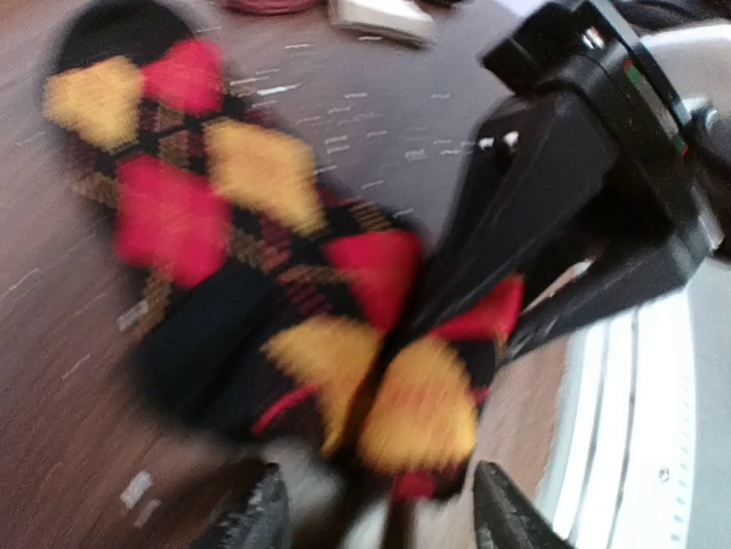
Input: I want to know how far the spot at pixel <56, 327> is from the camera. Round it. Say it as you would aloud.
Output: four inches
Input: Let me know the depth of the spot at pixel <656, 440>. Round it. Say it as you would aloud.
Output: seven inches
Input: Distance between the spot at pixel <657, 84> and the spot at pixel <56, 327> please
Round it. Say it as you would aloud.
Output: eight inches
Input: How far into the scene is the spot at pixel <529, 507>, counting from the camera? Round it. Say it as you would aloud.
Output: three inches
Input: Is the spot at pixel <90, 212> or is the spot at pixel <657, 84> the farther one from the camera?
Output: the spot at pixel <90, 212>
